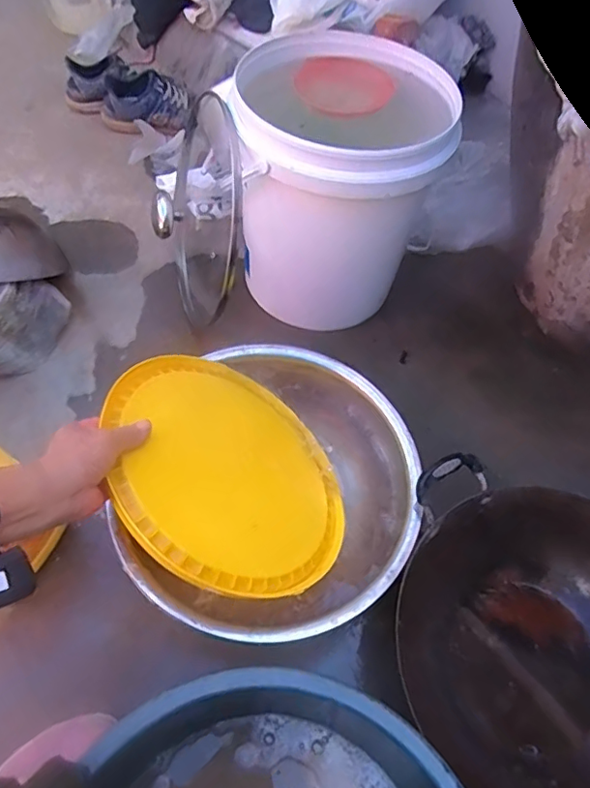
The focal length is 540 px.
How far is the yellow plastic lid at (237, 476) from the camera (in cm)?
61.0
